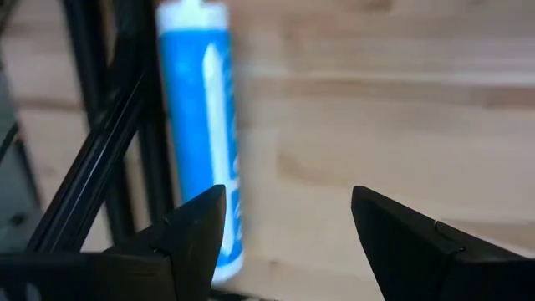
How big is the gap between the gripper tips and the black frame rail at (109, 150)? Answer in inches. Round it. Just the number.
6
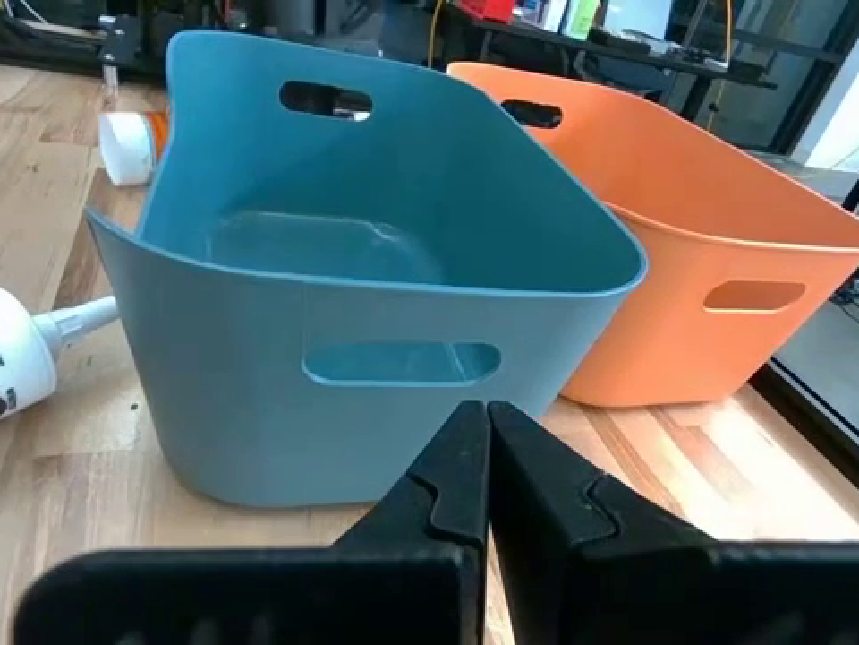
How big is the gap between the gripper tips and the orange bin at (697, 269)? Answer in inches. Round it. Just the number.
7
